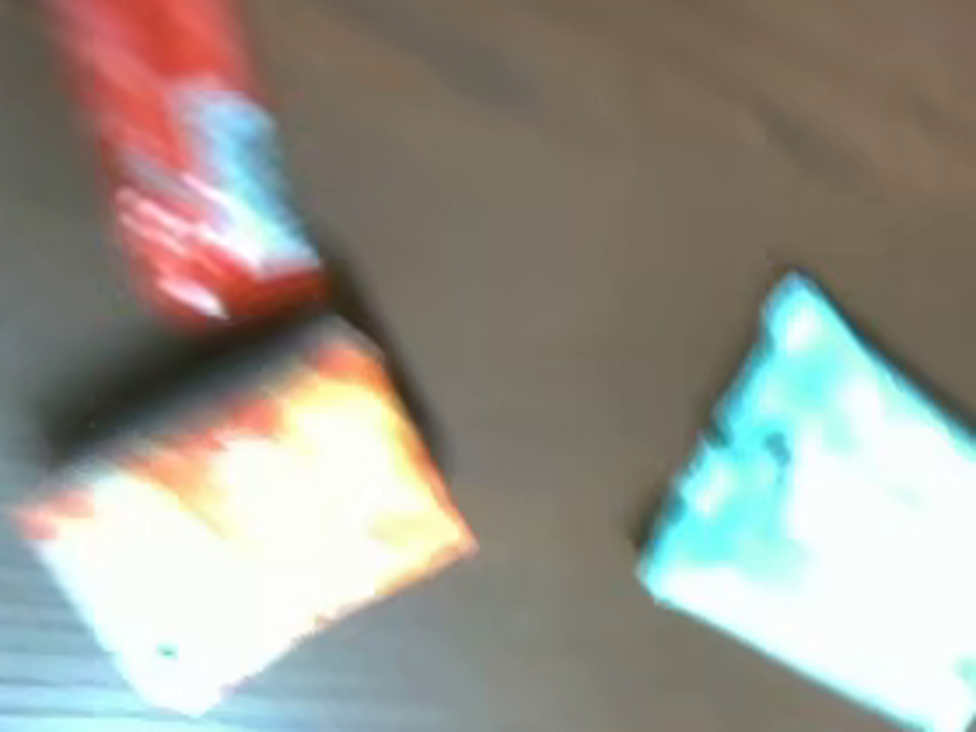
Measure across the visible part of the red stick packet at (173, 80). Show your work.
Physical size ~ 3.2 cm
Opposite edges: (86, 108), (246, 58)
Size in the image = sqrt((246 - 86)**2 + (108 - 58)**2) = 168 px
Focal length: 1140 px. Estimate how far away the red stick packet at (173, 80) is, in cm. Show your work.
Depth = focal length * physical size / size in the image = 1140 * 3.2 / 168 = 21.7 cm
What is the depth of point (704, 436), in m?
0.295
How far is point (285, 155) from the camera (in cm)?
23.9
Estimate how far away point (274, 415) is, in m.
0.222
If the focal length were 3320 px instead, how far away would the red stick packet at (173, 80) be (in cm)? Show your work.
Depth = focal length * physical size / size in the image = 3320 * 3.2 / 168 = 63.2 cm
